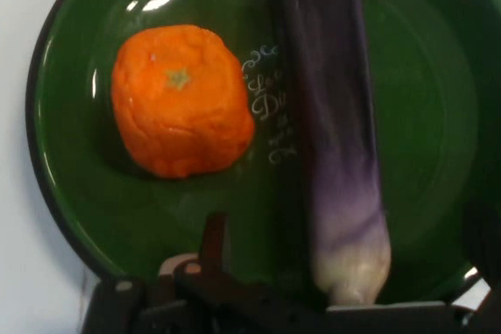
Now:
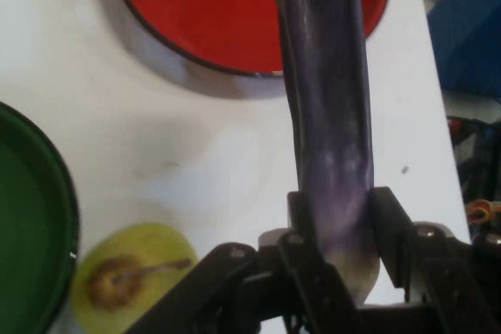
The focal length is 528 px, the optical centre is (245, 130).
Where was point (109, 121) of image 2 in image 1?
out of view
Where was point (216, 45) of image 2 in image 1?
out of view
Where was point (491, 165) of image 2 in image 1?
out of view
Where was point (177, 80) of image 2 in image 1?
out of view
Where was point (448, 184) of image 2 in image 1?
out of view
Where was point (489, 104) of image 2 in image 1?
out of view
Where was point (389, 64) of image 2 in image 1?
out of view
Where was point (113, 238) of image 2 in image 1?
out of view
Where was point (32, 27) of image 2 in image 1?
out of view
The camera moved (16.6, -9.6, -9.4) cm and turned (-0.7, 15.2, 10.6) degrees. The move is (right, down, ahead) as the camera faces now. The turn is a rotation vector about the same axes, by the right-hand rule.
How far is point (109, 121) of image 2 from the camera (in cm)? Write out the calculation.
In image 1: out of view, so can't triangulate
Depth by eye ≈ 41.1 cm
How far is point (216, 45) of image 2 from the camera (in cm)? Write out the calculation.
In image 1: out of view, so can't triangulate
Depth by eye ≈ 44.5 cm
